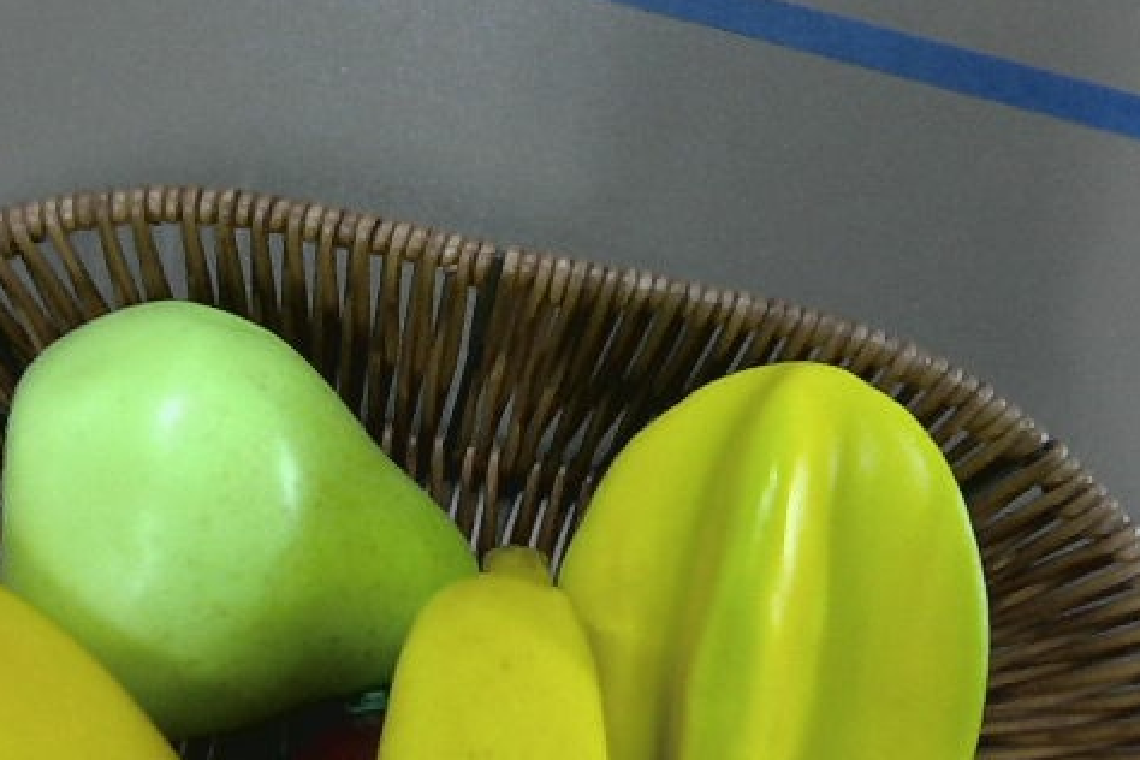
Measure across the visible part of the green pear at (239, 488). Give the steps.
Physical size ≈ 5.7 cm
Opposite edges: (92, 650), (331, 387)
Apparent size = √((331 − 92)² + (650 − 387)²) = 355 px
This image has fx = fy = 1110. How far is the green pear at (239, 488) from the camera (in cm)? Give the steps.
Distance from the camera = focal length × physical size / apparent size = 1110 × 5.7 / 355 = 17.8 cm
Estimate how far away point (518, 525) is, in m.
0.234
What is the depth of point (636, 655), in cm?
19.1
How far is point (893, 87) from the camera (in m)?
0.252
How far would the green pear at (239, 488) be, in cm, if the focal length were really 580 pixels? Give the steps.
Distance from the camera = focal length × physical size / apparent size = 580 × 5.7 / 355 = 9.3 cm
